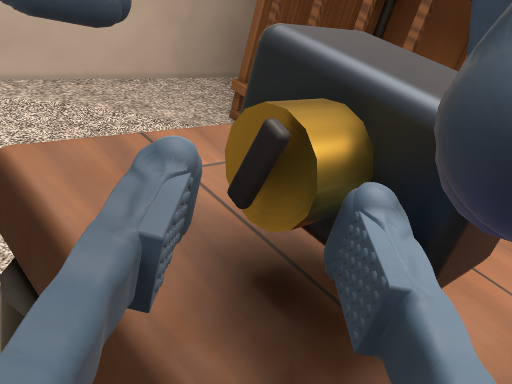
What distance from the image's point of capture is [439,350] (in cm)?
9.1

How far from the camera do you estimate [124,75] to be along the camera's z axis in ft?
8.466

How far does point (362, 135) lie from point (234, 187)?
0.126ft

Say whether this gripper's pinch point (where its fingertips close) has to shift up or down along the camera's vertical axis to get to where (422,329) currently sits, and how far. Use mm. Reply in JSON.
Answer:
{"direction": "down", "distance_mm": 23}

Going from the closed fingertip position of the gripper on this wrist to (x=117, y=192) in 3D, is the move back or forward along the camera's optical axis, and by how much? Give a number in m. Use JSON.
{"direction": "back", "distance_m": 0.029}

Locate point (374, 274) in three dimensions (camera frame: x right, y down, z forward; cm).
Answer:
(2.6, 1.8, 10.8)

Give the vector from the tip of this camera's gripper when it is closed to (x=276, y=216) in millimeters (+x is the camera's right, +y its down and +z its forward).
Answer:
(3, 2, -2)

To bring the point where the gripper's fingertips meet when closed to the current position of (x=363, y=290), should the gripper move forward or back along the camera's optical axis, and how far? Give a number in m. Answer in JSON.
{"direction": "back", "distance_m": 0.024}

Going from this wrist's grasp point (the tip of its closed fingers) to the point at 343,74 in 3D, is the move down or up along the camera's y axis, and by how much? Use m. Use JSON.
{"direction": "up", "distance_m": 0.039}

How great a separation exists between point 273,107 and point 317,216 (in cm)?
3.2

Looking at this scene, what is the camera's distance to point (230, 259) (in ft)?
0.661

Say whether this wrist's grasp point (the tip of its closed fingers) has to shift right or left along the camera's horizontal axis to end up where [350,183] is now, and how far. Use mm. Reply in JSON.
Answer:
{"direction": "right", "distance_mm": 23}

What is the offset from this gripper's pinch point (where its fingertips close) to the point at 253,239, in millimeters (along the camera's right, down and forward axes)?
(-4, 17, 82)

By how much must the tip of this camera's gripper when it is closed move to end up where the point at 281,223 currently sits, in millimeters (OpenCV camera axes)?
(4, 4, -3)

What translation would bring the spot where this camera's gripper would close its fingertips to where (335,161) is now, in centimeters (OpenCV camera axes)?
(1.8, -1.2, -1.1)

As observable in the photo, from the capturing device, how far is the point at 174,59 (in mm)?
2739

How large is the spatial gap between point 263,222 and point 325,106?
0.121 feet

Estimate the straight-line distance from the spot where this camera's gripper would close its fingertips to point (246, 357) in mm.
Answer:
55

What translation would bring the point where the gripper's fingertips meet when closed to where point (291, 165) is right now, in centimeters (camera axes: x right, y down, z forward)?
(0.6, -1.1, -0.9)

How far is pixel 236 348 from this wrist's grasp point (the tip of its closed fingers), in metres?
0.055
